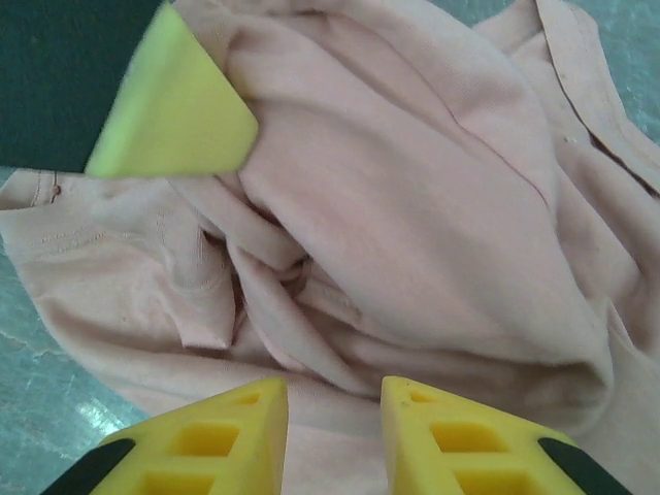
Tell me the sideways distance I'd have to cover to line up with the seamed hem located at [578, 73].
A. 5.6 inches right B. 5.6 inches left
-> A.
Quick check: fingertips to the seamed hem located at [578, 73], along the approach axis, how far?
A. 3.7 inches B. 7.3 inches C. 14.7 inches D. 1.8 inches
-> B.
